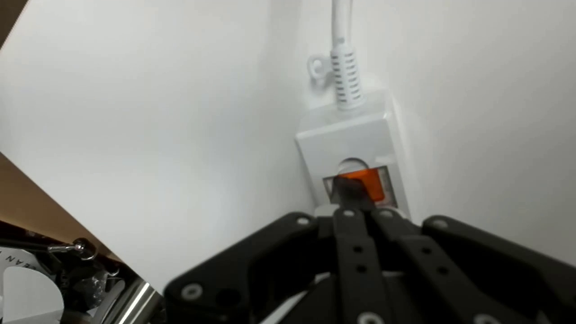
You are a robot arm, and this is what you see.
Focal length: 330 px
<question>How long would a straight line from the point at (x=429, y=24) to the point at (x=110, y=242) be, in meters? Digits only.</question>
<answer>0.296</answer>
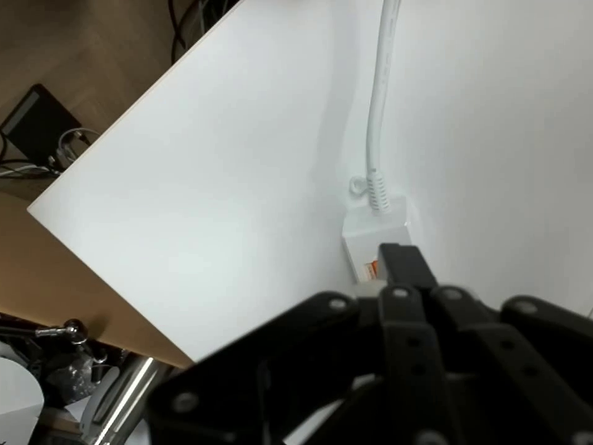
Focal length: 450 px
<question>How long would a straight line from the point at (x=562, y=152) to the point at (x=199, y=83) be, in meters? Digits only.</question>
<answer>0.254</answer>
